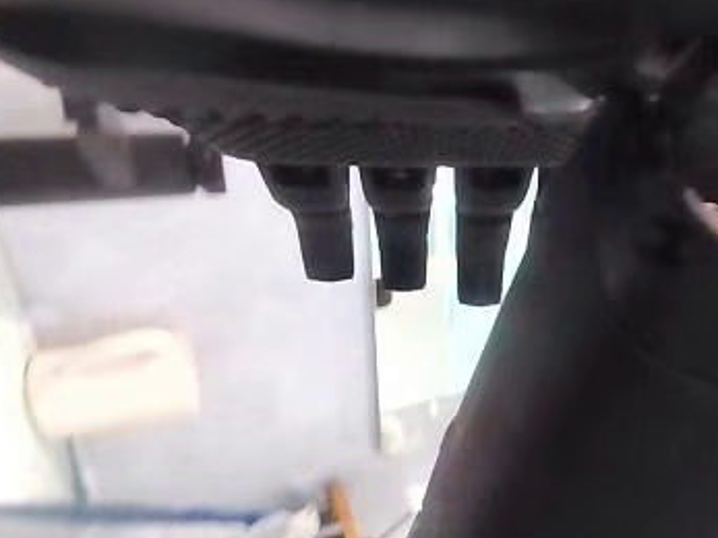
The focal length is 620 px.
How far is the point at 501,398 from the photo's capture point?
0.225 feet

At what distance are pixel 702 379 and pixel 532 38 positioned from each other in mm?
32

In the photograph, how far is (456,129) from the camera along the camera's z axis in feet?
0.214

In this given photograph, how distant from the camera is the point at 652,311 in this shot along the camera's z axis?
0.052m

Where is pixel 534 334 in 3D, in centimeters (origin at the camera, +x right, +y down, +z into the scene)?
(1.9, 0.7, 6.3)

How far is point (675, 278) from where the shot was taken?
0.050m

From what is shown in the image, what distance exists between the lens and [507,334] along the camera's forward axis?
69 millimetres

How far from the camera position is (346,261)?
0.152 metres

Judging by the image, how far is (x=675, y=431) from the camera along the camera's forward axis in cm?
5.3

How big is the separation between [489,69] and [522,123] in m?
0.014

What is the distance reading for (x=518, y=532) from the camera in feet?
0.220

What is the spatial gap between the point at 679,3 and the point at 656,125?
0.010m

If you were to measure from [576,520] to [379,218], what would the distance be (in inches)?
3.65

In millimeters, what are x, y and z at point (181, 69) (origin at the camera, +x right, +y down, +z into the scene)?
(-14, -16, 55)

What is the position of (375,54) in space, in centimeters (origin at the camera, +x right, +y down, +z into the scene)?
(0.2, -1.6, 5.0)

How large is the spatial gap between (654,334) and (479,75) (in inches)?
1.07

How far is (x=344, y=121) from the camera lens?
65 millimetres

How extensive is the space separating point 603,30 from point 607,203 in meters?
0.016
